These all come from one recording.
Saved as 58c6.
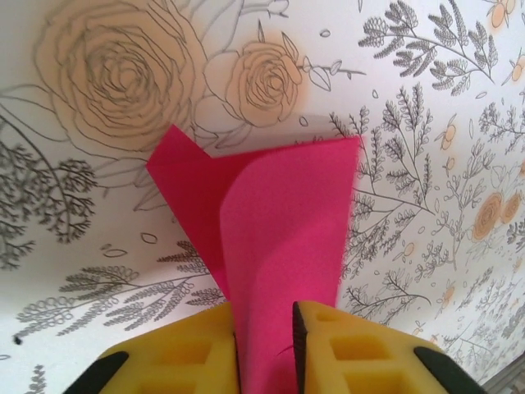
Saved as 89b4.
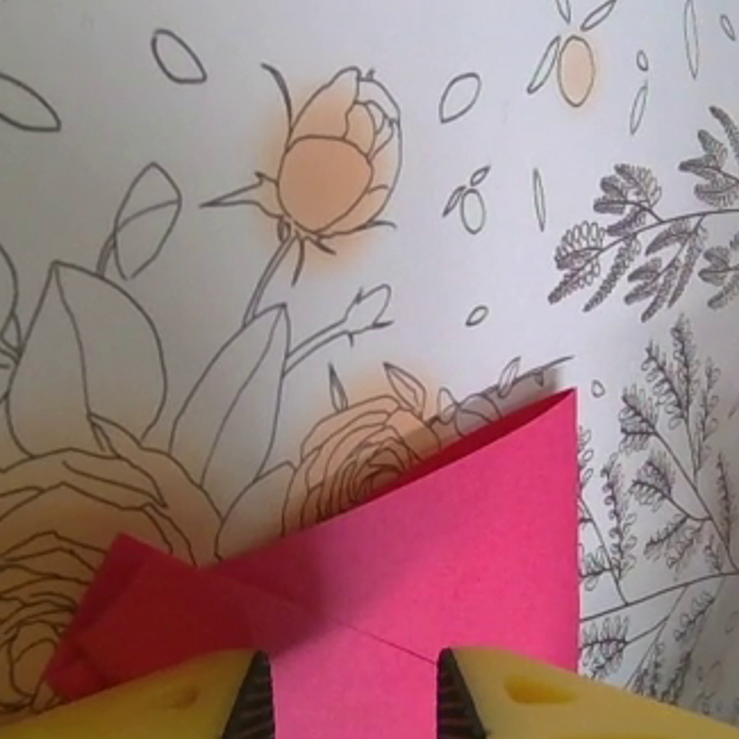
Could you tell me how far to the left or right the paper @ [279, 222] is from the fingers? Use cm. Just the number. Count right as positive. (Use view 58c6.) 0.3
